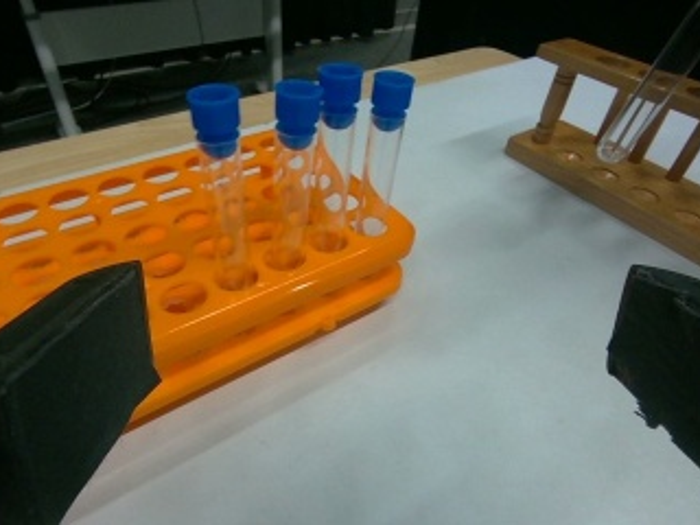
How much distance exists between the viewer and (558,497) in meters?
0.185

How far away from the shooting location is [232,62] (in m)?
2.116

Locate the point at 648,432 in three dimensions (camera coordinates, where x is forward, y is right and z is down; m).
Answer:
(0.209, 0.130, 0.074)

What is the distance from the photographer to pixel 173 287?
7.36 inches

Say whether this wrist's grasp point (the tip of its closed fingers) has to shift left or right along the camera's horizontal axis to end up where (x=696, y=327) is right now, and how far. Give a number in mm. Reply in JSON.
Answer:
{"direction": "right", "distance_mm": 44}

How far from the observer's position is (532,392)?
0.220 meters

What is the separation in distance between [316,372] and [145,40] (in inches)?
64.93

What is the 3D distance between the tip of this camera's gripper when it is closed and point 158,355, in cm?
9.8

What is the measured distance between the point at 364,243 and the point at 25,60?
2.091 meters

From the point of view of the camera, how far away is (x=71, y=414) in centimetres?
6.3

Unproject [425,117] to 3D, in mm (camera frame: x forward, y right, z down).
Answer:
(430, 68, -131)

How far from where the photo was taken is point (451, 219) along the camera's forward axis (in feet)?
1.035

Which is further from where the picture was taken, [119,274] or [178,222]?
[178,222]

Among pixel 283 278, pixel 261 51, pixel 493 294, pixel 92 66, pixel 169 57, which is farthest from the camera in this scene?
pixel 261 51

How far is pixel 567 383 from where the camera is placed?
0.225 metres

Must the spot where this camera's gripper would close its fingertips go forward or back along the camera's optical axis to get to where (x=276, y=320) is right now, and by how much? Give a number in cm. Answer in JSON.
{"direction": "forward", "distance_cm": 9.2}

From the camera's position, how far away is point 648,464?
0.198 m

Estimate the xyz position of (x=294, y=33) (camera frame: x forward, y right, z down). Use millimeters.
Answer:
(2235, -265, -1081)

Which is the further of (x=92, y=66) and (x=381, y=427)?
(x=92, y=66)

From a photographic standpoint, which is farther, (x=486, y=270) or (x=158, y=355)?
(x=486, y=270)

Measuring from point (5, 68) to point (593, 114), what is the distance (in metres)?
2.049

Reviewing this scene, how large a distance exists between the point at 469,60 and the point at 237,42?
1774mm

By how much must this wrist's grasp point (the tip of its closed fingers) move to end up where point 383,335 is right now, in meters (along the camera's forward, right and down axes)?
(0.124, 0.011, 0.029)

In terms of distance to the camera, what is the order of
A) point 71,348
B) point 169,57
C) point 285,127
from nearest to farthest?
point 71,348 → point 285,127 → point 169,57

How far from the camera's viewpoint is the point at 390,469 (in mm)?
188

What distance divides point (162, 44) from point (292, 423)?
5.540 ft

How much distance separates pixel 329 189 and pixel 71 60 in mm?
1615
